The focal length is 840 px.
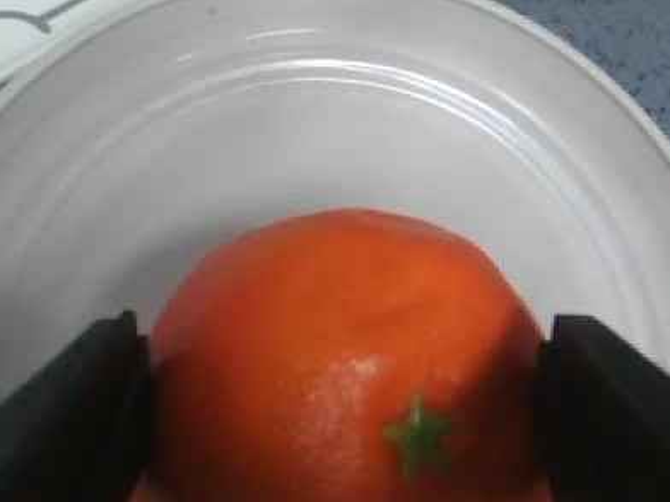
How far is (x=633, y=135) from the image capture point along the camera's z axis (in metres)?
0.21

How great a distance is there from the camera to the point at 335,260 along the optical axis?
4.60 inches

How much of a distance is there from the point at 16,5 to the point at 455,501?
168 millimetres

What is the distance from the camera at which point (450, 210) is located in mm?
220

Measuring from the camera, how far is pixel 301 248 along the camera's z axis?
0.393 feet

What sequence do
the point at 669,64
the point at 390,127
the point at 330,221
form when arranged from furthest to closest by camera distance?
the point at 669,64 > the point at 390,127 > the point at 330,221

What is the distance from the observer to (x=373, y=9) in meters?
0.21

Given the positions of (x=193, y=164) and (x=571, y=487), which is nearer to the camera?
(x=571, y=487)

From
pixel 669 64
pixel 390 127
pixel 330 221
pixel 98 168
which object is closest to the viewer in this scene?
pixel 330 221

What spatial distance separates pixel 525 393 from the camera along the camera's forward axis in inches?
4.68

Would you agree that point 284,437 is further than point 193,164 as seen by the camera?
No

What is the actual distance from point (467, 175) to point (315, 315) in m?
0.12

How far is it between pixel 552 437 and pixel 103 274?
122 mm

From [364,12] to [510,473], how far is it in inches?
5.21

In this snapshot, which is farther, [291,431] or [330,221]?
[330,221]

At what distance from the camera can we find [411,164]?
0.22 metres

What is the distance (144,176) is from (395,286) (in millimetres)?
108

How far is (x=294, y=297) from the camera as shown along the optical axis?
0.11 meters

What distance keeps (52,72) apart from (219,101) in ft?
0.14

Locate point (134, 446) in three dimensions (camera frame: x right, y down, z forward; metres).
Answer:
(-0.026, 0.026, 0.114)

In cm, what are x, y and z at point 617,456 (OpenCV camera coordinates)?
(3.1, 2.3, 9.5)

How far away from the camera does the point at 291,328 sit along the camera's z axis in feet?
0.36

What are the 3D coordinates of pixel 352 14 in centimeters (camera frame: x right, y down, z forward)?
(0.5, -6.0, 20.9)
